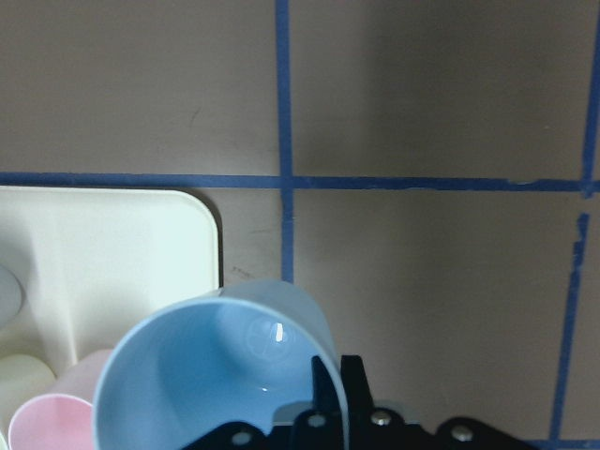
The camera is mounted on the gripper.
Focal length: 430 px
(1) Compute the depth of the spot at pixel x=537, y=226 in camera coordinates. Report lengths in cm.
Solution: It's 35.4 centimeters away.
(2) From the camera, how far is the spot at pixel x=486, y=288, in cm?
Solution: 36.6 centimeters, roughly.
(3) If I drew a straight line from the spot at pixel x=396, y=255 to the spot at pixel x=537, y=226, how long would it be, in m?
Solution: It's about 0.117 meters.
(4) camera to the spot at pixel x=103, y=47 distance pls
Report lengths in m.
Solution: 0.324 meters, roughly.
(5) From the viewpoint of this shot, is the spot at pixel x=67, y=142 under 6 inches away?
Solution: no
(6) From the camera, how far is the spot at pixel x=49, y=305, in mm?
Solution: It's 361 millimeters away.
